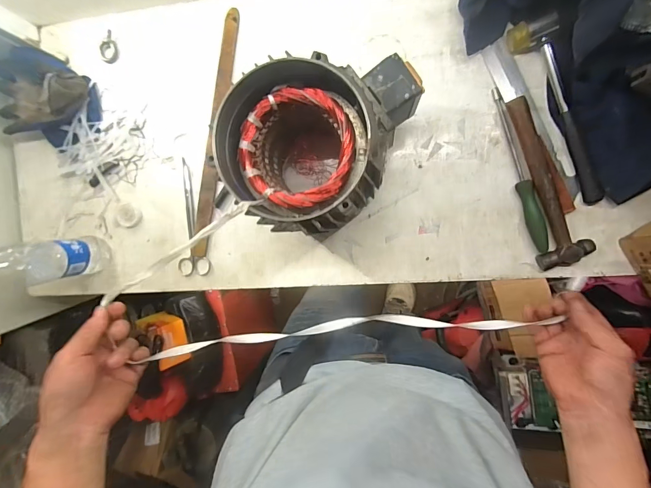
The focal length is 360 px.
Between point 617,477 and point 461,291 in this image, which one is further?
point 461,291

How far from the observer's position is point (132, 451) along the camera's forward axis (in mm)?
1026

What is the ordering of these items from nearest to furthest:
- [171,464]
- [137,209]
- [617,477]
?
[617,477]
[137,209]
[171,464]

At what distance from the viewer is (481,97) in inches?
20.73

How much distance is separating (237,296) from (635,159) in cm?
94.4

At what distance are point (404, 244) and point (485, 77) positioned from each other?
0.272m

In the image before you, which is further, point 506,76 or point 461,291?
point 461,291

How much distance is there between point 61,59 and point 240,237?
427 millimetres

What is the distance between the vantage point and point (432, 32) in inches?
20.75

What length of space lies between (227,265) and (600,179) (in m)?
0.568

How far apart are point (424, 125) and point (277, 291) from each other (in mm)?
996

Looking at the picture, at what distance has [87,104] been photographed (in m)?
0.593

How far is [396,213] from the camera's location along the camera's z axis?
1.815 ft

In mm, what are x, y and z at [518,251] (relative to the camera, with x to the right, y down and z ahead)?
(287, 11, 530)

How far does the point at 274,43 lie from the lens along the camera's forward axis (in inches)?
22.30

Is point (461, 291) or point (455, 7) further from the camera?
point (461, 291)

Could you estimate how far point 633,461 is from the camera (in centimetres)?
33.2

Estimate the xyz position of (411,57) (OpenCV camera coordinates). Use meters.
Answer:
(0.129, -0.281, 0.535)

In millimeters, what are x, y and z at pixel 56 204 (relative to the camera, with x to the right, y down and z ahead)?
(-474, -69, 627)

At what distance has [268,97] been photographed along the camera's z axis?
389 mm

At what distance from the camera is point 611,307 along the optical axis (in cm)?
89.2

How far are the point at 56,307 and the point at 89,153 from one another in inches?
12.95

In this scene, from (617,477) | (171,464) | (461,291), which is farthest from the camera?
(461,291)
